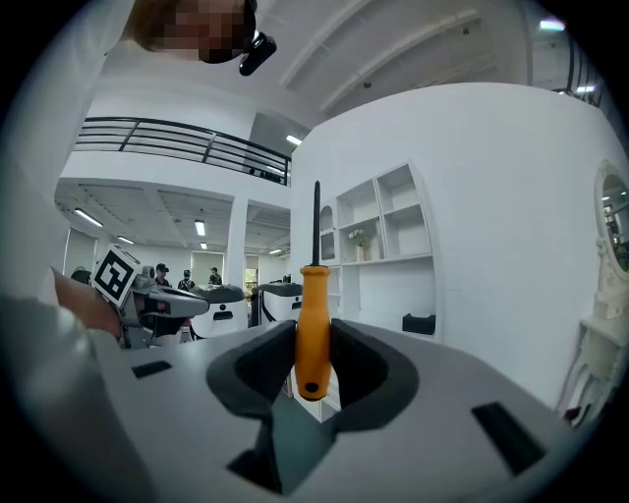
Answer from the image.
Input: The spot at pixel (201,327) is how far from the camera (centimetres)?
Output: 94 centimetres
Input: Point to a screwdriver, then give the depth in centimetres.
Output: (313,323), 10 centimetres
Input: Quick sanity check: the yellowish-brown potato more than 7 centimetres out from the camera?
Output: I'd need a view that shows the yellowish-brown potato, and this one doesn't.
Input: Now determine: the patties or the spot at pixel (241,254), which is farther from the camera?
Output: I can't see the patties here.
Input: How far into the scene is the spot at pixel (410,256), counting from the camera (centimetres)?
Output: 78 centimetres
